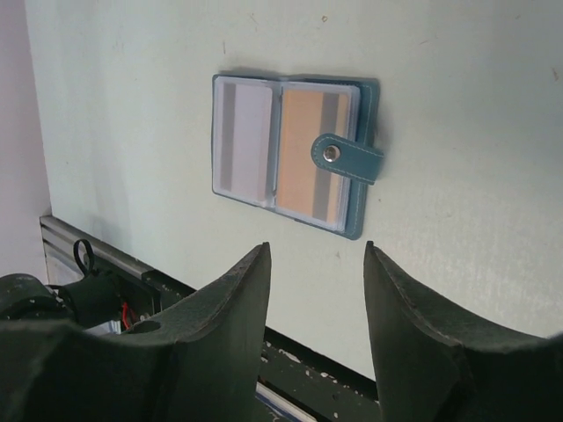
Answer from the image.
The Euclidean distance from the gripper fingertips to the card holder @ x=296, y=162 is 132 millimeters.
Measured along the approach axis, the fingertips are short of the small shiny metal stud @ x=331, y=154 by 87 millimeters.
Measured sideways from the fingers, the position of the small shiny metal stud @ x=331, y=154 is 9 millimeters to the right.
